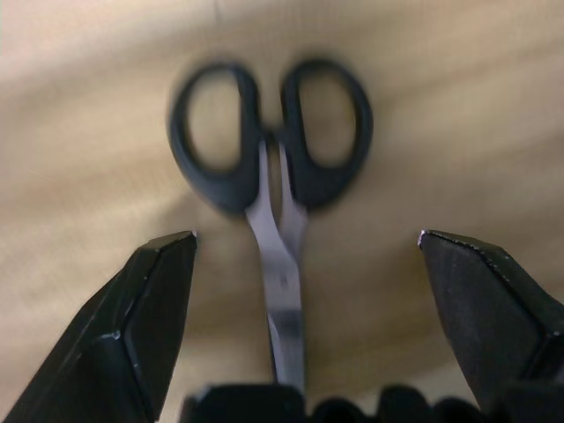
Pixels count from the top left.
The camera is separated from the small black-handled scissors seen at [272, 167] by 112 mm.
Measured point to point, the small black-handled scissors seen at [272, 167] and point [315, 17] are 57 mm apart.
Point [438, 319] is at a depth of 100 mm.
The range from the camera to point [338, 318] is 102 mm.
From the viewpoint of this photo, point [376, 257] is 106 mm away.
From where the picture was taken, point [17, 312] is about 108 mm away.
